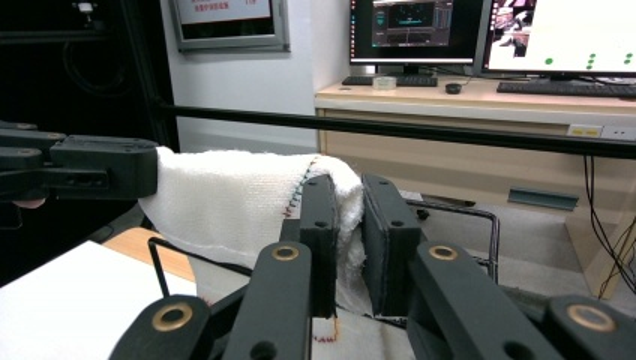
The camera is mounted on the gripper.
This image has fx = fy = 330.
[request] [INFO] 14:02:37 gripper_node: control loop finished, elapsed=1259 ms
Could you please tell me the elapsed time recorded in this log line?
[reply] 1259 ms
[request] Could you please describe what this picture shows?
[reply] Black robotic grippers hold a white cloth in the foreground, with a desk, computer screens and a framed sign on the wall behind them.
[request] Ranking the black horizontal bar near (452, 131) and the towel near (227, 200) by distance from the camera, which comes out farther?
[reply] The black horizontal bar
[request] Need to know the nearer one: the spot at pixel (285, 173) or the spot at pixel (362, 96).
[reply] The spot at pixel (285, 173)
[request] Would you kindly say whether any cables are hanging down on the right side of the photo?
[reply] Yes, there are.
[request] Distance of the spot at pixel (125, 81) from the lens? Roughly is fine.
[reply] Approximately 1.5 m
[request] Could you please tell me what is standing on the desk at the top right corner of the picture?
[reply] It is a computer monitor with its screen turned on.
